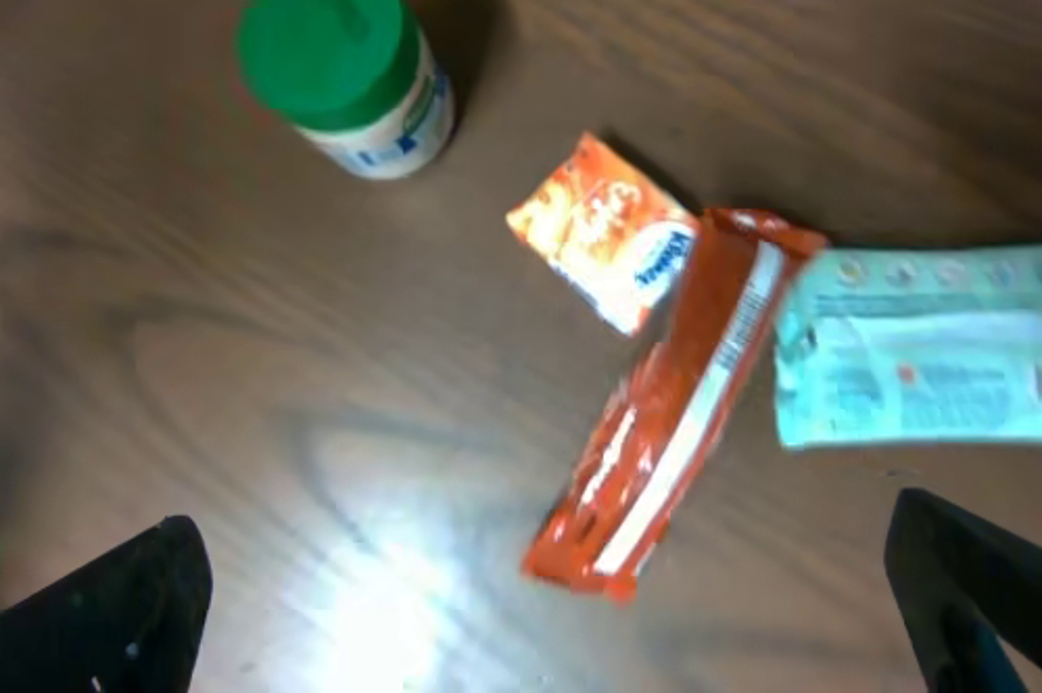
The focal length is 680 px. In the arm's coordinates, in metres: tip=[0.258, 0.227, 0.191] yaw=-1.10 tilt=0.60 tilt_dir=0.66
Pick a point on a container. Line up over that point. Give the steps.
Container: pixel (339, 65)
Spot straight below the gripper: (590, 471)
Offset right in the image ≈ -0.089 m
Offset up in the image ≈ 0.150 m
Image right, in the arm's axes = (cos(yaw), sin(yaw)) = (cos(-1.10), sin(-1.10)) = (0.454, -0.891)
Image up, in the arm's axes = (-sin(yaw), cos(yaw)) = (0.891, 0.454)
Move = offset right × image right + offset up × image up = -0.089 × (0.454, -0.891) + 0.150 × (0.891, 0.454) = (0.093, 0.147) m
New position = tip + move = (0.258, 0.227) + (0.093, 0.147) = (0.351, 0.374) m
Distance to move = √(0.093² + 0.147²) = 0.174 m
Lined up to begin with (within 0.02 m)? 0.174 ≥ 0.02, so no
